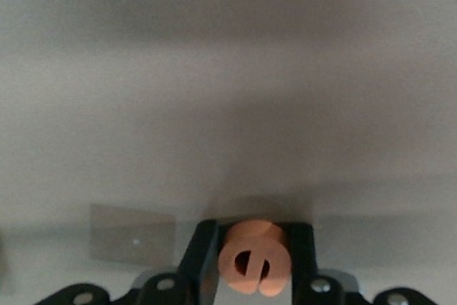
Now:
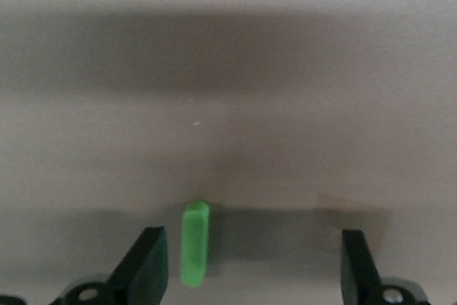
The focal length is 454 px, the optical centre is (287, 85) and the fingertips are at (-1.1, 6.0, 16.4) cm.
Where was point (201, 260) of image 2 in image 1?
out of view
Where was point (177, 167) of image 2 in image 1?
out of view
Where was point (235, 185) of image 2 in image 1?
[1, 203]
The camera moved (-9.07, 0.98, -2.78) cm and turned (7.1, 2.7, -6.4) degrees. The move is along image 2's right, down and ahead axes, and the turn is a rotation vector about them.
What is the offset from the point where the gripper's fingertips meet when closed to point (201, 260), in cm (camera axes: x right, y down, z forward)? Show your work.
Same point in image 1: out of view, so can't triangulate
Depth: about 17.0 cm
Right of the camera = (x - centre x) * depth / focal length = (201 - 287) * 17.0 / 454 = -3.2 cm
Down from the camera = (y - centre y) * depth / focal length = (260 - 85) * 17.0 / 454 = 6.6 cm
From the fingertips = (right, down, depth) - fingertips = (-3.2, 6.6, 17.0) - (-1.1, 6.0, 16.4) = (-2.1, 0.6, 0.6) cm
Is that point where the fingertips would close? maybe
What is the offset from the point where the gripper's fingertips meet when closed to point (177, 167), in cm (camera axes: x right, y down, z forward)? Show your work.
Same point in image 1: out of view, so can't triangulate
Depth: about 16.9 cm
Right of the camera = (x - centre x) * depth / focal length = (177 - 287) * 16.9 / 454 = -4.1 cm
Down from the camera = (y - centre y) * depth / focal length = (167 - 85) * 16.9 / 454 = 3.1 cm
From the fingertips = (right, down, depth) - fingertips = (-4.1, 3.1, 16.9) - (-1.1, 6.0, 16.4) = (-3.0, -2.9, 0.5) cm
Is that point where the fingertips would close? no
